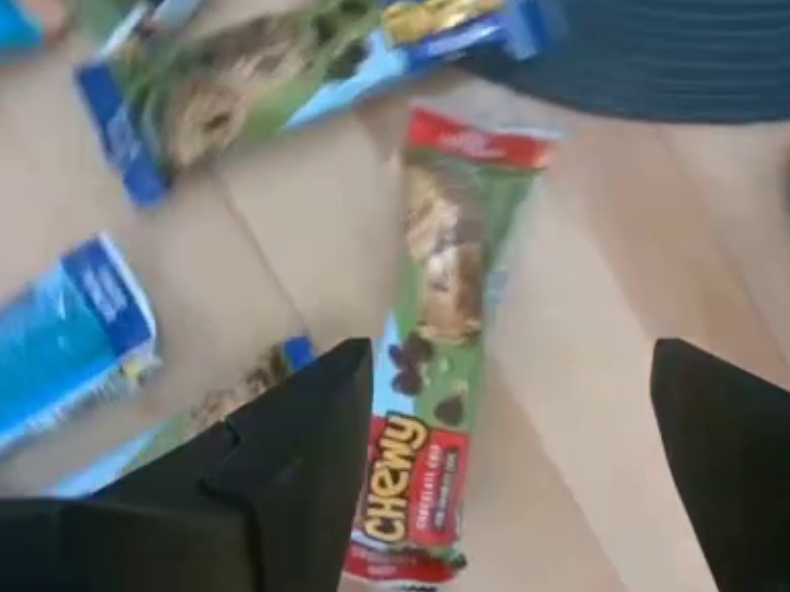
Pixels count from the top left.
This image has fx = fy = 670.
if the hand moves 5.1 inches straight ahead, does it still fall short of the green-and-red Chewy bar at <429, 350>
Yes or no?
no
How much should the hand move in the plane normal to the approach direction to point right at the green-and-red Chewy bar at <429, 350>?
0.6 inches left, 1.3 inches down
